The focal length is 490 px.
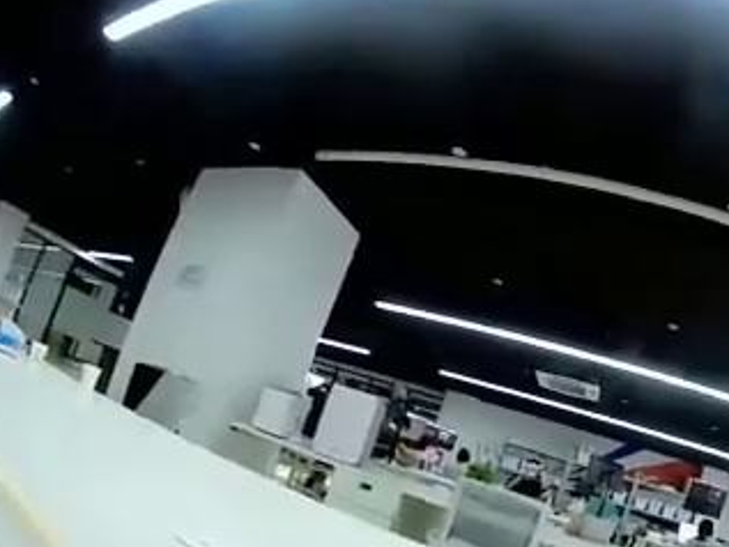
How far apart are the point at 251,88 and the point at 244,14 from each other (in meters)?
0.626

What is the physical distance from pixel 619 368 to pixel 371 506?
10.263 ft

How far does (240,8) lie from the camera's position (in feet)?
7.446

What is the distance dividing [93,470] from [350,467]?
2.008 m

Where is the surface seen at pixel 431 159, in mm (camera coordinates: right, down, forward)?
(384, -686, 2814)

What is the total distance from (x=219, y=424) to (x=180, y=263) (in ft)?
4.200

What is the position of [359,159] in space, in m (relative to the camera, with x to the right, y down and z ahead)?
(-0.032, -0.767, 3.187)

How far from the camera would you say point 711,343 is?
3321 millimetres

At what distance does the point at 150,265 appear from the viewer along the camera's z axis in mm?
3871

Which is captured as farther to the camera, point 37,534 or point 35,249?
point 35,249

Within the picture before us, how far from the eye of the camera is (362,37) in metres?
2.282

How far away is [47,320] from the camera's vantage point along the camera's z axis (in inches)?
171.41

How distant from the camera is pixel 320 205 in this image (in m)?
3.733

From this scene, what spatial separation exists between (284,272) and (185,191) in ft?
4.814

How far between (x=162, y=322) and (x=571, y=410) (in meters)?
3.808

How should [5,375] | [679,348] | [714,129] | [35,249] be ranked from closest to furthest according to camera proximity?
1. [5,375]
2. [714,129]
3. [679,348]
4. [35,249]

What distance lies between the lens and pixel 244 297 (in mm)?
3125

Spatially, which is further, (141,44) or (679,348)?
(679,348)

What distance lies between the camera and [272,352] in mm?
3395

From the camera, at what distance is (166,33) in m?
2.535

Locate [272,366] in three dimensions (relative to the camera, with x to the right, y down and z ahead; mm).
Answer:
(-661, 654, 3393)

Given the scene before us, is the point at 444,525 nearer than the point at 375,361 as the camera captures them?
Yes

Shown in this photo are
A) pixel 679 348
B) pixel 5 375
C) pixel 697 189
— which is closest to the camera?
pixel 5 375
